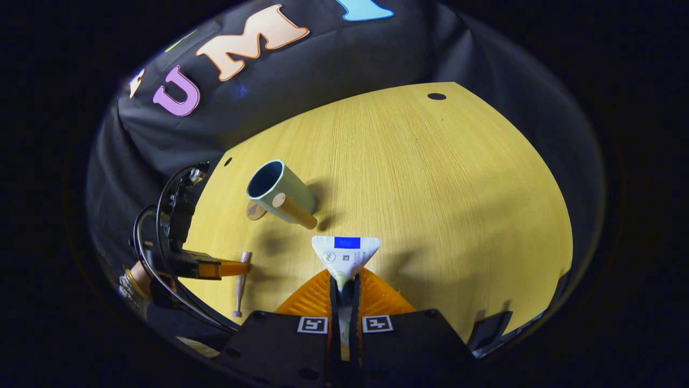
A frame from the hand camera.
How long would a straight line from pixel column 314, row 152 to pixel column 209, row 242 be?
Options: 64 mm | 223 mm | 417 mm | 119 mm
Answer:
417 mm
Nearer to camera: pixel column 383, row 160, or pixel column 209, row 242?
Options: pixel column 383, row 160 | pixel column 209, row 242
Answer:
pixel column 383, row 160
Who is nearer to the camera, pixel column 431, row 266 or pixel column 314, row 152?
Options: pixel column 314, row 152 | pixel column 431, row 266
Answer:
pixel column 431, row 266
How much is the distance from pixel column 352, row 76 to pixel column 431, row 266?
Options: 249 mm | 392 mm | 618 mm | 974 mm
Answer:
618 mm
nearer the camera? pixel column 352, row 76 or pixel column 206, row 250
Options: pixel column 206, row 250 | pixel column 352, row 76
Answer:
pixel column 206, row 250
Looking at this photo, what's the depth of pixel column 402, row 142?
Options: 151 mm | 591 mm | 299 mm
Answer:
299 mm
